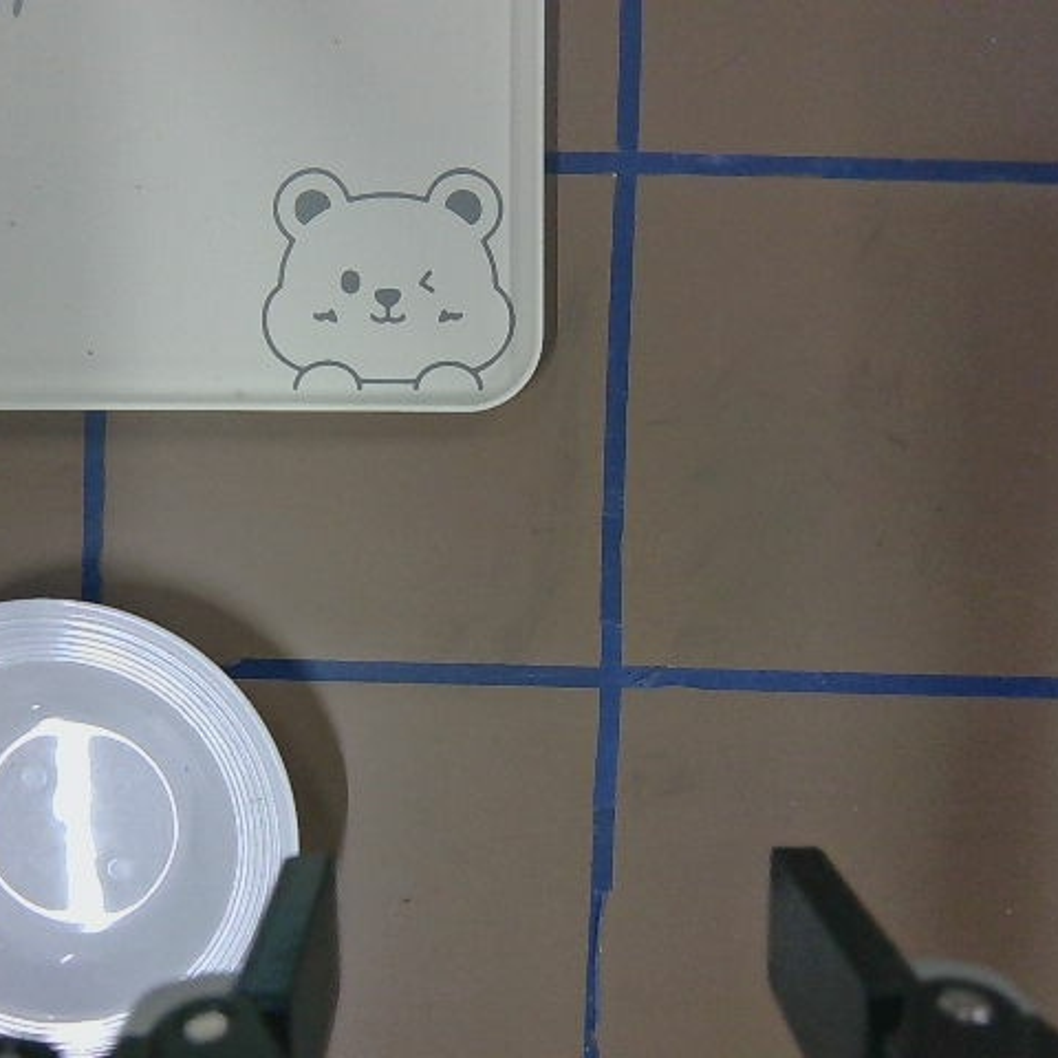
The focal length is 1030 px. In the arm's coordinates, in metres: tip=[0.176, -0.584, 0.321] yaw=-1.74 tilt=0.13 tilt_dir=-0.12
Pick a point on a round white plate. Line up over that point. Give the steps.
Round white plate: pixel (51, 832)
Spot straight below the gripper: (508, 665)
Offset right in the image ~ -0.216 m
Offset up in the image ~ -0.074 m
Image right, in the arm's axes = (cos(yaw), sin(yaw)) = (cos(-1.74), sin(-1.74)) = (-0.168, -0.986)
Image up, in the arm's axes = (-sin(yaw), cos(yaw)) = (0.986, -0.168)
Move = offset right * image right + offset up * image up = -0.216 * (-0.168, -0.986) + (-0.074) * (0.986, -0.168) = (-0.037, 0.225) m
Target = tip + move = (0.176, -0.584) + (-0.037, 0.225) = (0.139, -0.359) m
Distance to move = sqrt((-0.037)**2 + 0.225**2) = 0.228 m
Lined up already (within 0.02 m)? 0.228 >= 0.02, so no
